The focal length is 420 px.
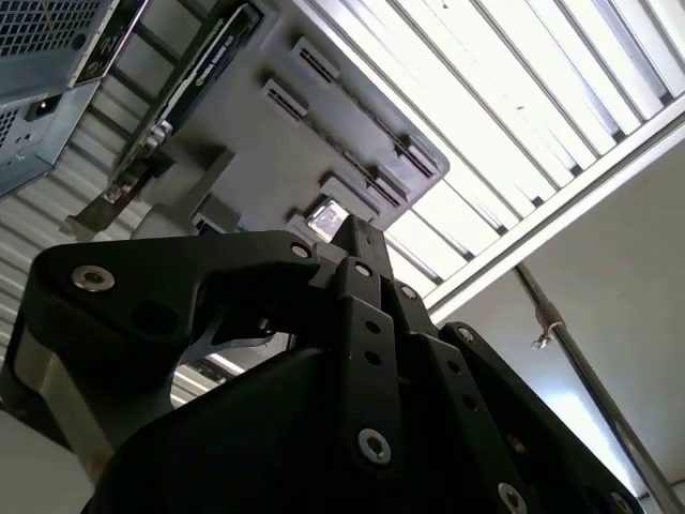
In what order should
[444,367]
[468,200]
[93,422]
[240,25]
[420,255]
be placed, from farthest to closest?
[420,255] → [468,200] → [240,25] → [444,367] → [93,422]

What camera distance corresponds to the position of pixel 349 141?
345 millimetres

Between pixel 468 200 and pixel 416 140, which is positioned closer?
pixel 416 140

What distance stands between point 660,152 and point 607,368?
1.160 meters

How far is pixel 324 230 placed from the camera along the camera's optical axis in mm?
377

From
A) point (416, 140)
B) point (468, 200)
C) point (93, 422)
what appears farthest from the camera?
point (468, 200)

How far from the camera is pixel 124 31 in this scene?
295 mm

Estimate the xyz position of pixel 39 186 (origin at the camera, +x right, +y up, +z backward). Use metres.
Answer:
(-0.273, 0.063, -0.378)

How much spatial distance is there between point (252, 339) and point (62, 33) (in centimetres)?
22.6

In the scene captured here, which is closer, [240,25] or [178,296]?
[178,296]

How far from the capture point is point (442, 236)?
0.400 meters

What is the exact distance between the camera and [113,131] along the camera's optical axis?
1.155ft

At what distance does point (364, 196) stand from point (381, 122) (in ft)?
0.212

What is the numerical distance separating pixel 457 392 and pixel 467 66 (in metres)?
0.304

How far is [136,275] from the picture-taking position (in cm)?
7.8

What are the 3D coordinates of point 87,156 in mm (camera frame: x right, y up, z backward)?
(-220, 86, -364)

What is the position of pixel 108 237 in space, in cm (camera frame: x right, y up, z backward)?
(-22.5, 1.8, -40.6)

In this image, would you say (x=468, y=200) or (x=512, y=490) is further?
(x=468, y=200)

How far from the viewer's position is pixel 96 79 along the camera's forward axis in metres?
0.312

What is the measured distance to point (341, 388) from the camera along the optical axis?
0.237 feet

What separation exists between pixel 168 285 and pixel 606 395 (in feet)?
1.679

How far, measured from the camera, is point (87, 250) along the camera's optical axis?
0.252ft

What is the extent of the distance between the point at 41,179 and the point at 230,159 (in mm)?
182
